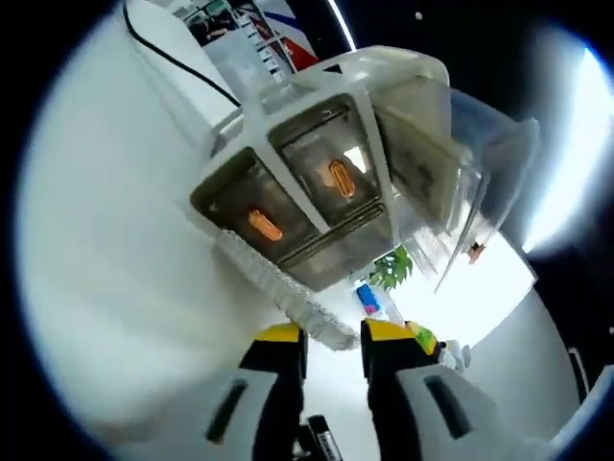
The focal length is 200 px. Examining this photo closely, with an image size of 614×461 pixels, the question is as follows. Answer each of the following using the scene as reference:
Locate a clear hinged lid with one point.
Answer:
(480, 182)

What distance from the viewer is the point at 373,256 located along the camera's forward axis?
247 mm

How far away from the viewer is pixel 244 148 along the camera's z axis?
0.326ft

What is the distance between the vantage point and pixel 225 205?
11.8 centimetres

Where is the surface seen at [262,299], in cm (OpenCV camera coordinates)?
(-5.5, 5.2, 15.9)

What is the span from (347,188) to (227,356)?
135 millimetres

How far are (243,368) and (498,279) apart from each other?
2672 mm

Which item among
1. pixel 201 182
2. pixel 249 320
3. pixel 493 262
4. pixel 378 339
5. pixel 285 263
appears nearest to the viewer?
pixel 378 339

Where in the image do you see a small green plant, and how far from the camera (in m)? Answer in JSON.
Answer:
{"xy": [393, 268], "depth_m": 0.860}

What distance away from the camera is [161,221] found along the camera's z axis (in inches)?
3.54

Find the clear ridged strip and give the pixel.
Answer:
(288, 293)

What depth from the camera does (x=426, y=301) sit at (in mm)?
2055

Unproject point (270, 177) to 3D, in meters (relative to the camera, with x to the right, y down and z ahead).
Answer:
(-0.035, -0.037, 0.117)

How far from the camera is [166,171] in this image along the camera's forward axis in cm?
10.8

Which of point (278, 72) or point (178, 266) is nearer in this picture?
point (178, 266)

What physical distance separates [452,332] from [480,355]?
0.46m

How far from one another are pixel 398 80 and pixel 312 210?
113mm

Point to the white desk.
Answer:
[115, 250]

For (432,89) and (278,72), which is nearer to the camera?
(432,89)

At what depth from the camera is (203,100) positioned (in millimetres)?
239

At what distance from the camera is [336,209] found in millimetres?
159
